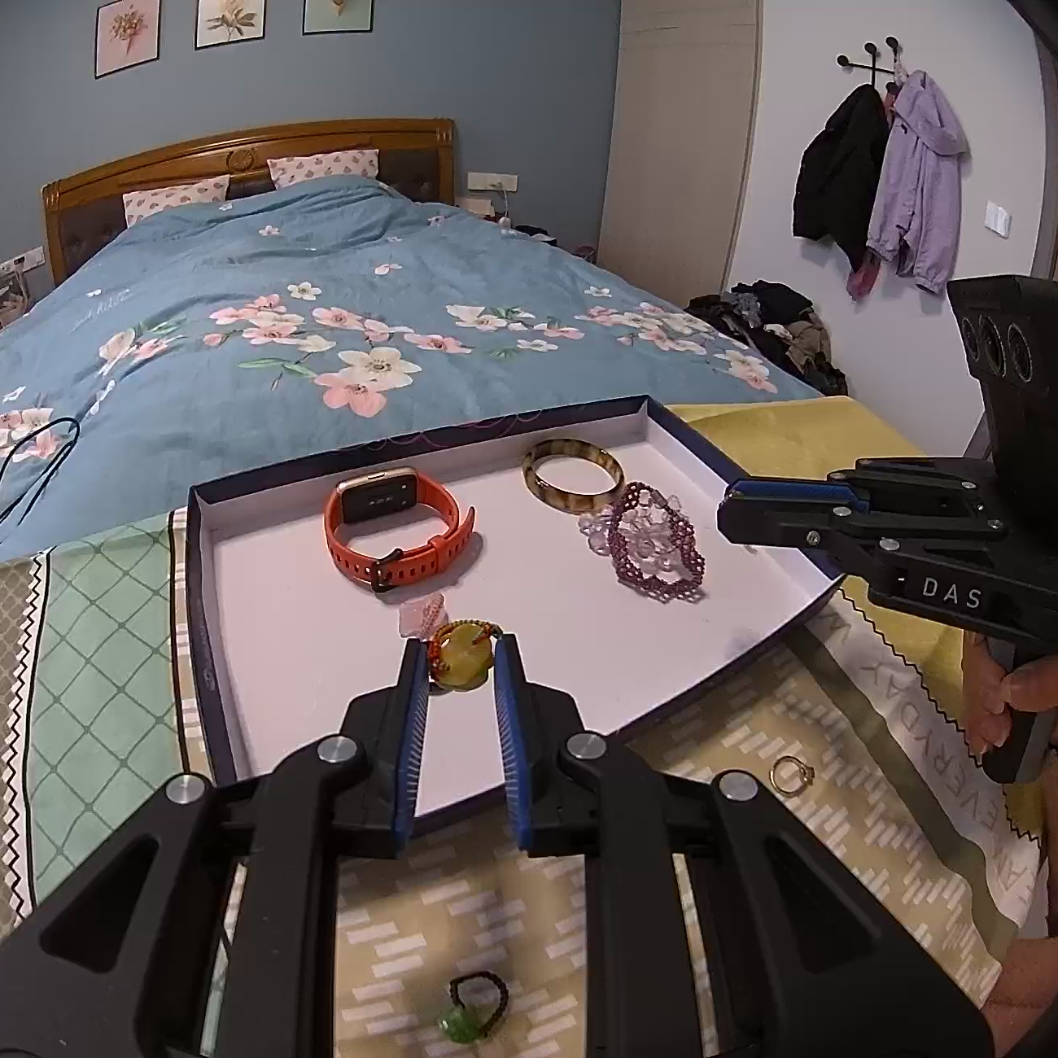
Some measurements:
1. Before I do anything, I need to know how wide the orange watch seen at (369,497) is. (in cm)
6.8 centimeters
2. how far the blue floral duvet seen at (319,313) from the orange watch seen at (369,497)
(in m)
0.567 meters
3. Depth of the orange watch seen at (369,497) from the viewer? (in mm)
251 millimeters
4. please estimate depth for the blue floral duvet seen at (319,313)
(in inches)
27.4 inches
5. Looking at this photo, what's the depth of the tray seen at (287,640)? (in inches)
8.0 inches
